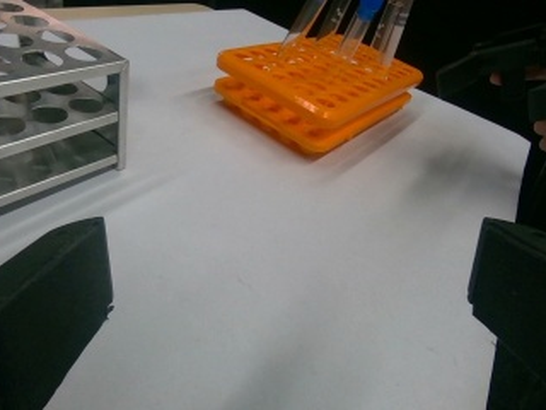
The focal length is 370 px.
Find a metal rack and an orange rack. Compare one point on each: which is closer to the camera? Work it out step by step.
Metal rack: at (11, 87), depth ≈ 16.0 cm
Orange rack: at (309, 96), depth ≈ 29.7 cm
Compare the depths: 16.0 < 29.7
Answer: metal rack
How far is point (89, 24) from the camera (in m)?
0.42
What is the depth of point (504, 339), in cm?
7.5
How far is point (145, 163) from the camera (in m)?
0.26
